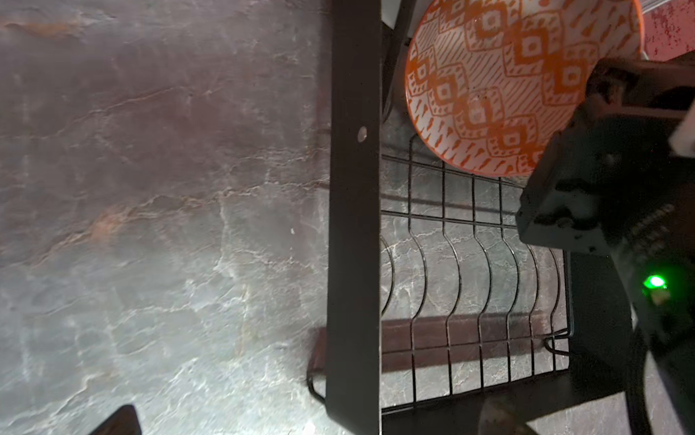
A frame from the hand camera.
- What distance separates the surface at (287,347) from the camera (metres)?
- 0.217 metres
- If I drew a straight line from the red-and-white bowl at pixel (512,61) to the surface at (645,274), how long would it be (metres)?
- 0.169 metres
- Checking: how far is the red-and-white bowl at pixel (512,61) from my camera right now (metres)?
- 0.247 metres
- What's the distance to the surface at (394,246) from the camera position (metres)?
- 0.277 metres
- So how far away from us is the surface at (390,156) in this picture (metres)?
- 0.285 metres
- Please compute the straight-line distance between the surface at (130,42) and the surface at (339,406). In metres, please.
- 0.227 metres
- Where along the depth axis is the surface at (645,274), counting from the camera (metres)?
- 0.125 metres
